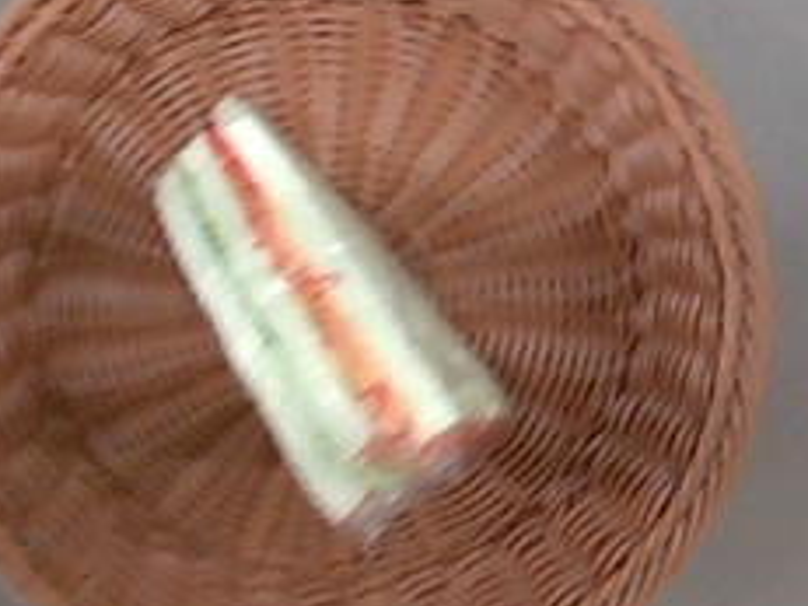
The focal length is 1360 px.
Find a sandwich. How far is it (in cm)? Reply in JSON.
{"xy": [323, 317], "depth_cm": 40.6}
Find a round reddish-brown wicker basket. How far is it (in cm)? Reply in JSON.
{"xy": [15, 415], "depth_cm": 48.9}
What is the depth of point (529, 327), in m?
0.489
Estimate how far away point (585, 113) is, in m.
0.474
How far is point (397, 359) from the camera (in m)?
0.392
